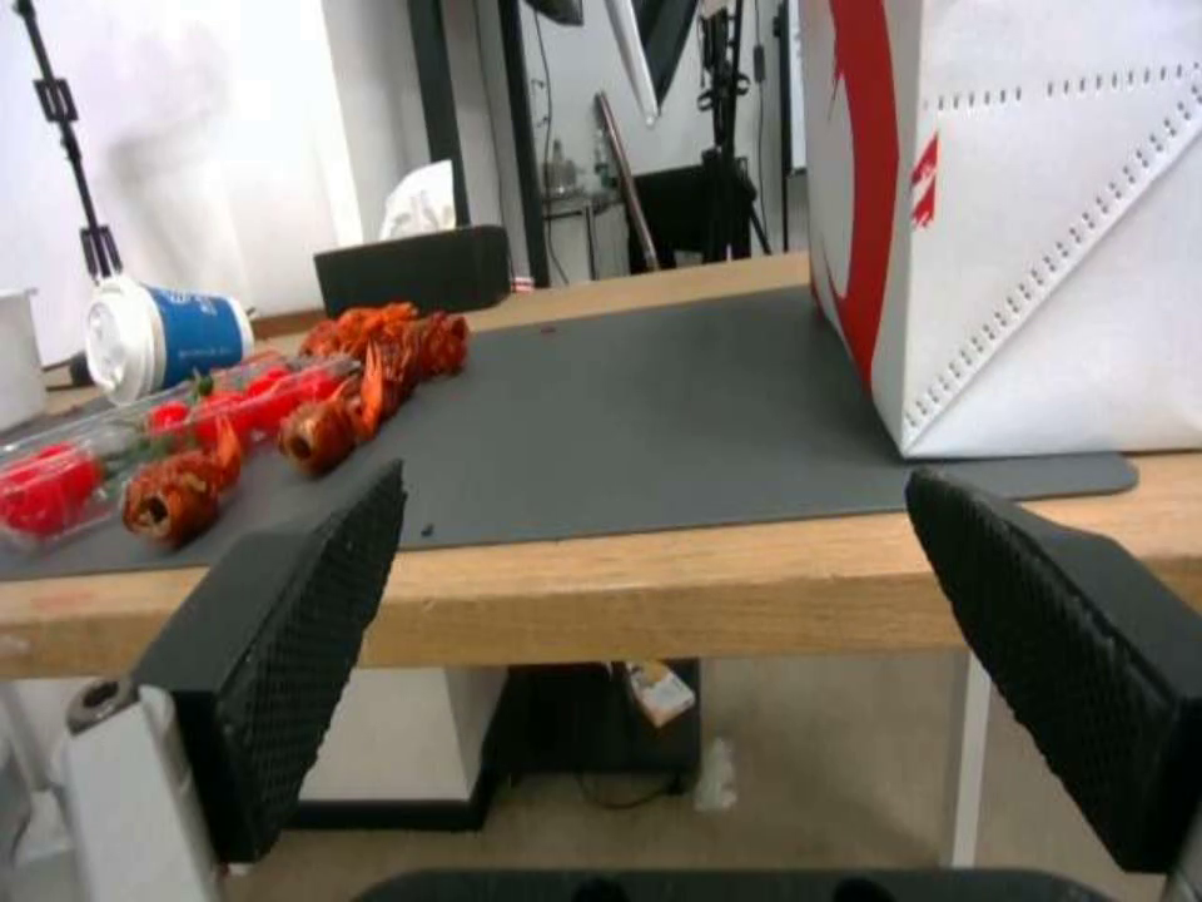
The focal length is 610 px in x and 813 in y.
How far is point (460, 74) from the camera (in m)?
1.124
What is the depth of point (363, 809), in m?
1.216
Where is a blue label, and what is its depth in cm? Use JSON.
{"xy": [202, 336], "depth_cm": 60.0}
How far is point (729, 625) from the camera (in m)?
0.202
